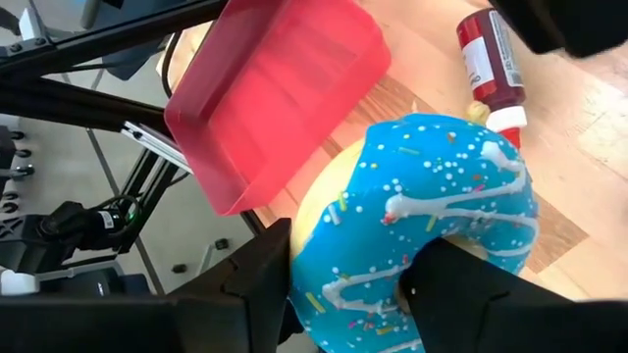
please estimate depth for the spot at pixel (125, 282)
The distance from the camera to the spot at pixel (125, 282) is 46.1 in.
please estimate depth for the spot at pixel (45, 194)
The distance from the camera to the spot at pixel (45, 194) is 124.2 in.
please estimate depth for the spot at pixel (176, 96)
The distance from the camera to the spot at pixel (176, 96) is 16.5 in.
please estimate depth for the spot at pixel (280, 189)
The distance from the camera to the spot at pixel (280, 189) is 15.4 in.
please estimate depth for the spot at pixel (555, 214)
The distance from the camera to the spot at pixel (555, 214) is 9.6 in.
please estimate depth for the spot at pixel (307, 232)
The distance from the camera to the spot at pixel (307, 232) is 3.3 in.
